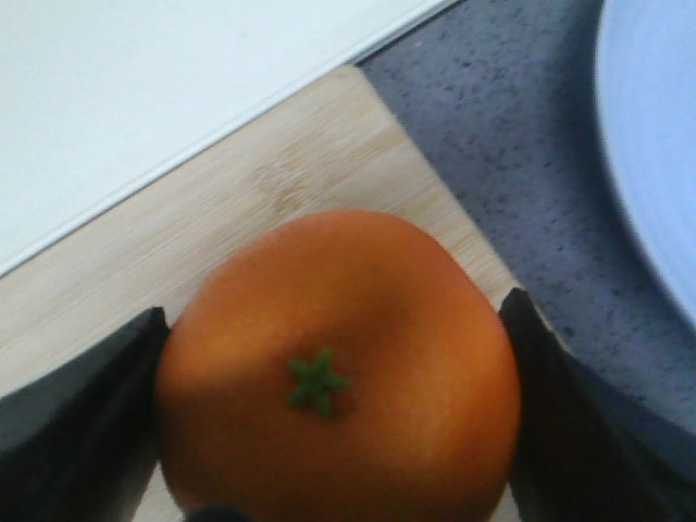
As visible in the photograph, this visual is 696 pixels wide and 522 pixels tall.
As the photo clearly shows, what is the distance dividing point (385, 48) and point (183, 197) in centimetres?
9.1

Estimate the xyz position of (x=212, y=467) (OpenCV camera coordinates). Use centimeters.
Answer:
(-2.1, 3.6, 8.3)

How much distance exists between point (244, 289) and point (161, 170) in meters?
0.10

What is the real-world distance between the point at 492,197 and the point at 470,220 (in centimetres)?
2.2

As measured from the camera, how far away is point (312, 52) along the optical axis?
191 mm

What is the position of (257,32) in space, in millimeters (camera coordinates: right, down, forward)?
(-34, -75, 198)

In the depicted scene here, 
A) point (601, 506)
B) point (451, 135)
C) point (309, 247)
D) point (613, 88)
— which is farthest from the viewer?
point (451, 135)

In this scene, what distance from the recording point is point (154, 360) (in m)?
0.10

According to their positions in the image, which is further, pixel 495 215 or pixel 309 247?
pixel 495 215

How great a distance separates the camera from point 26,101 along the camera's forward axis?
0.634 feet

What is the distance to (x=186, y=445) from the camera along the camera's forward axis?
8.7 cm

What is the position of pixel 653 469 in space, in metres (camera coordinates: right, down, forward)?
(0.038, 0.029, 0.068)

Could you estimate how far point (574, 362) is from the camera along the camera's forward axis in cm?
8.7

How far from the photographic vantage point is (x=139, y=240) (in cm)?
16.7

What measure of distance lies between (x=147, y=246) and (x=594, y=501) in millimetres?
137

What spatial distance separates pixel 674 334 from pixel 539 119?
8.3cm

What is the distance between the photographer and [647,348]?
16.9 centimetres

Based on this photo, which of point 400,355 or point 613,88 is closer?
point 400,355

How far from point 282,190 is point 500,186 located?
0.07 meters

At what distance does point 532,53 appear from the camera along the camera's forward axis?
0.642 ft

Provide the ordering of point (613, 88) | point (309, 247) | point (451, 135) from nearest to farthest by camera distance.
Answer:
point (309, 247) < point (613, 88) < point (451, 135)

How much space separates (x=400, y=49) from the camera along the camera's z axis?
7.74 inches

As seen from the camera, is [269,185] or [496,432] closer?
[496,432]
